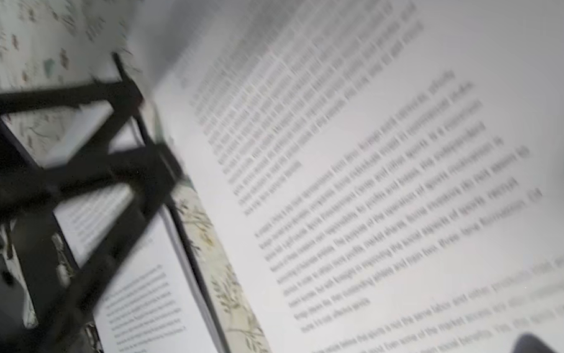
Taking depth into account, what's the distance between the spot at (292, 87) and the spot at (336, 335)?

11.3 cm

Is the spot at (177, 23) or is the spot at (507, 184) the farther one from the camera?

the spot at (177, 23)

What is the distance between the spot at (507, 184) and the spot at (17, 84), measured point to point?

53.6 cm

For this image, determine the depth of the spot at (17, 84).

49.5 cm

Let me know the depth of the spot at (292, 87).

19.0 cm

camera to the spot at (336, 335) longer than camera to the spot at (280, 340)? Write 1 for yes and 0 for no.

0

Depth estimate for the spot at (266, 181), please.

22.0 cm

